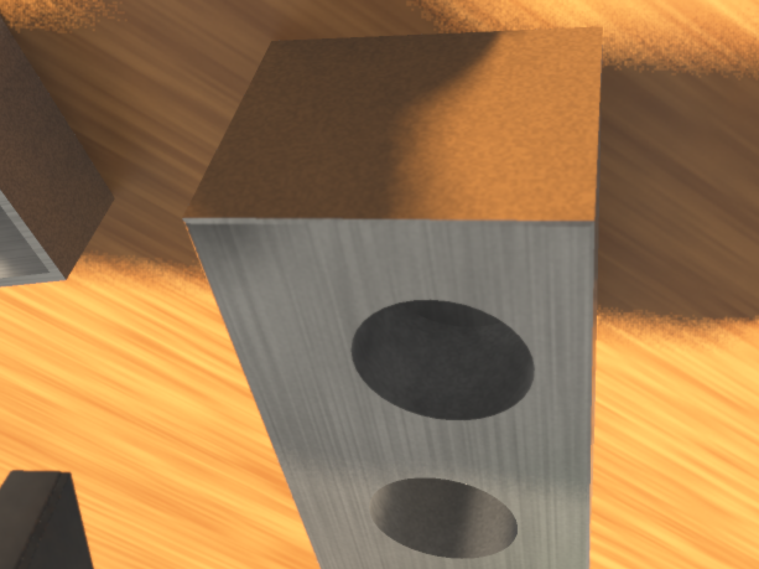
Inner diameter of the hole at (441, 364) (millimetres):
26
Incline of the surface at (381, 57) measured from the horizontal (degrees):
90
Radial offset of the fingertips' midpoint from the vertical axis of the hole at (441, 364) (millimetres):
12
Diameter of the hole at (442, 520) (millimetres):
26
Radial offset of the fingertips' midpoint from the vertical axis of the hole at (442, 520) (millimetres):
33
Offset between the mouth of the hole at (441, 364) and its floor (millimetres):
19
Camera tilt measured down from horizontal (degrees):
43
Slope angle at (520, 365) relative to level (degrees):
90
